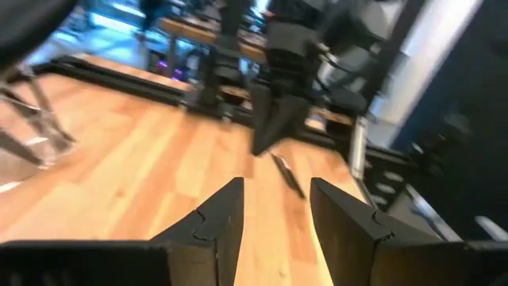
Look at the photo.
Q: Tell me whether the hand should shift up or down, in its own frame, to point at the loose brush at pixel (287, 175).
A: Move down.
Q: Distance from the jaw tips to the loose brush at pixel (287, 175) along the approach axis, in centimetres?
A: 36.0 centimetres more.
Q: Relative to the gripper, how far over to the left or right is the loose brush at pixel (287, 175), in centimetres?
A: From here, 5.1 centimetres to the right.
